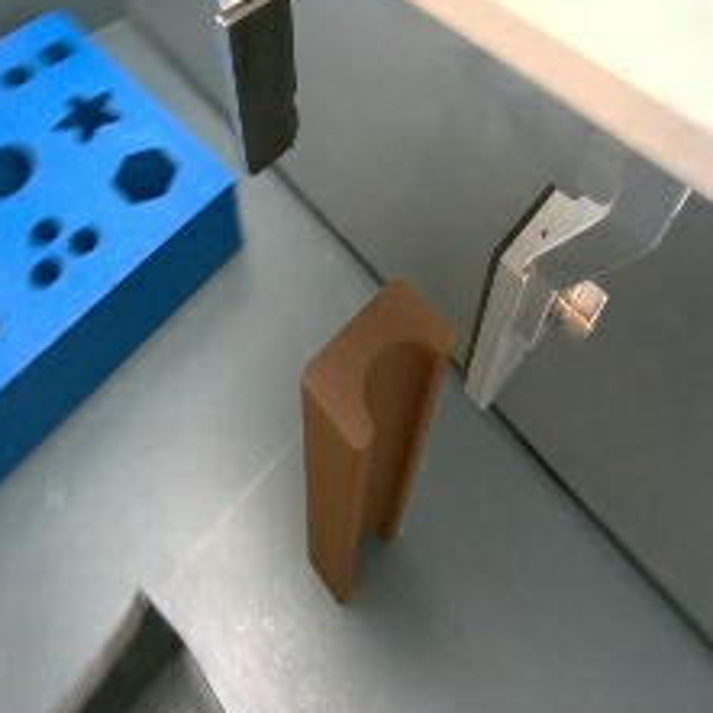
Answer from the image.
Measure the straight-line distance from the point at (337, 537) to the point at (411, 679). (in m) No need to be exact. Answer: 0.09 m.
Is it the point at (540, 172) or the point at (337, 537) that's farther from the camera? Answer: The point at (540, 172).
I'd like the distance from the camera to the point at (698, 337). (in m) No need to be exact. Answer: 0.27 m.
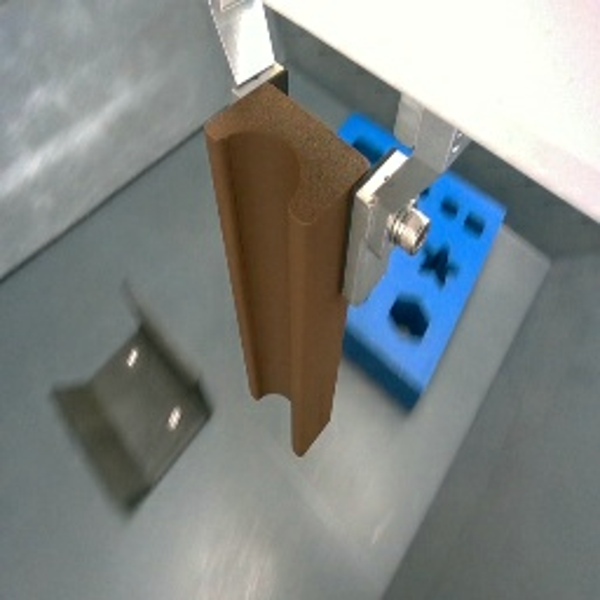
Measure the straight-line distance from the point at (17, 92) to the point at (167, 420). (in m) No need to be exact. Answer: 0.37 m.
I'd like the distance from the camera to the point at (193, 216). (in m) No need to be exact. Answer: 0.50 m.
